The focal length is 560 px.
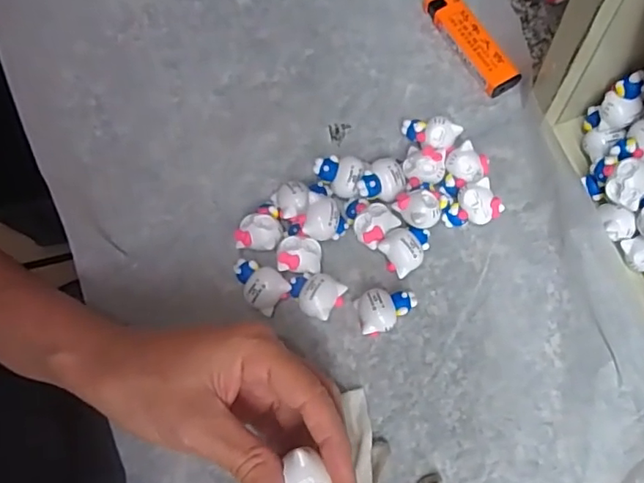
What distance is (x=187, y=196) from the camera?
35.6 cm

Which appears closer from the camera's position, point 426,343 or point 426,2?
point 426,343

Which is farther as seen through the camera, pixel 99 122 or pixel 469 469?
pixel 99 122

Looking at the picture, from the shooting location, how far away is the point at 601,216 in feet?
0.992

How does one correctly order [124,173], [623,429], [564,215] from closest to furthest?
[623,429] < [564,215] < [124,173]

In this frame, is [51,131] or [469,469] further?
[51,131]

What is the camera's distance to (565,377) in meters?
0.305

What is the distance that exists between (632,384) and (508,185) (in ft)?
0.457

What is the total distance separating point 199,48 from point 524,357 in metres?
0.290

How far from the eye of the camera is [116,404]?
25.2cm

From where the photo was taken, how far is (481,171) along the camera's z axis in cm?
33.3

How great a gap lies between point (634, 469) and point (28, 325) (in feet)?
1.051

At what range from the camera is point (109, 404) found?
0.254 metres

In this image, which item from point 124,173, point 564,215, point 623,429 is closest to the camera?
point 623,429

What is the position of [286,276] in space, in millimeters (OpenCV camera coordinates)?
(-20, 21, 329)

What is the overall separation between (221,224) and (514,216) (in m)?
0.182

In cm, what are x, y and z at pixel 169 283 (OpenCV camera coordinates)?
(-9.1, 2.6, 34.7)

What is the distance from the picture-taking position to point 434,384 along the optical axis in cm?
31.3

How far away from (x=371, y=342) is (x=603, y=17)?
206mm

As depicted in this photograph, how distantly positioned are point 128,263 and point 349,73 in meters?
0.184

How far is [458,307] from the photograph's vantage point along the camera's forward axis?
12.82 inches

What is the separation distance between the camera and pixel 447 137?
13.40 inches

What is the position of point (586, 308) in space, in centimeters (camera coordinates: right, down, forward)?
(15.7, 3.9, 31.4)
